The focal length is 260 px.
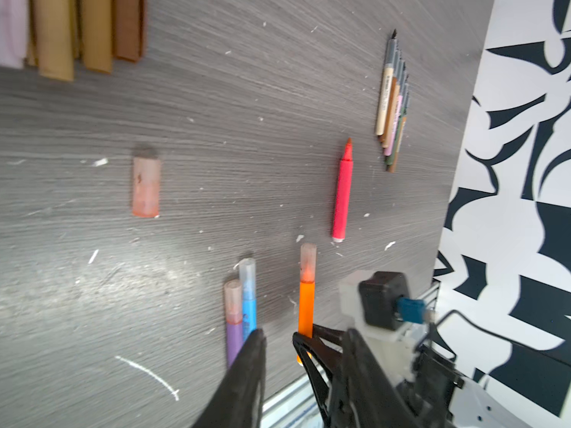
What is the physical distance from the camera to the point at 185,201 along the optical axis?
0.201 meters

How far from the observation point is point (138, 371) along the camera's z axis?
0.211 meters

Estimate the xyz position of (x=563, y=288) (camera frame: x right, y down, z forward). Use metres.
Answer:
(0.595, 0.149, 0.520)

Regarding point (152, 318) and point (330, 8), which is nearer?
point (152, 318)

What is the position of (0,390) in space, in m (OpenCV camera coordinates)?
(-0.162, 0.094, 0.162)

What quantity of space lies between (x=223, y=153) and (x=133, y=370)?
0.563 ft

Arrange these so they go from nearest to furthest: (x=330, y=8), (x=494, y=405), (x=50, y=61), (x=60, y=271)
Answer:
(x=50, y=61)
(x=60, y=271)
(x=330, y=8)
(x=494, y=405)

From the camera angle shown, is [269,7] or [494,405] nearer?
[269,7]

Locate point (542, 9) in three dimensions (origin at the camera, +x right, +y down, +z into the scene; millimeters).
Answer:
(572, -425, 511)

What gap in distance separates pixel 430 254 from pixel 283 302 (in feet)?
1.569

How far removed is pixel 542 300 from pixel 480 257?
139mm

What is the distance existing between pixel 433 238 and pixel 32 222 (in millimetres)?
679

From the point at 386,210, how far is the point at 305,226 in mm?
188

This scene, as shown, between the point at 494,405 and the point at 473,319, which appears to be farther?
the point at 473,319

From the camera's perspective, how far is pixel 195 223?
21.1 cm

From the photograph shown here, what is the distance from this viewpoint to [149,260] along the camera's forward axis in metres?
0.196

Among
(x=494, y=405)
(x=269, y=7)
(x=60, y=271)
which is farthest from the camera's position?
(x=494, y=405)

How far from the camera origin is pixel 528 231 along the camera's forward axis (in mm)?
557

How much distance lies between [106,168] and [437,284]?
79.0cm

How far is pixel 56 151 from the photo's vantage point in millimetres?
148

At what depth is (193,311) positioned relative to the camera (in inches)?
9.02

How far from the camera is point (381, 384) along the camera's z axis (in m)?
0.068

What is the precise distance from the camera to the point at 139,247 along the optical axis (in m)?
0.189
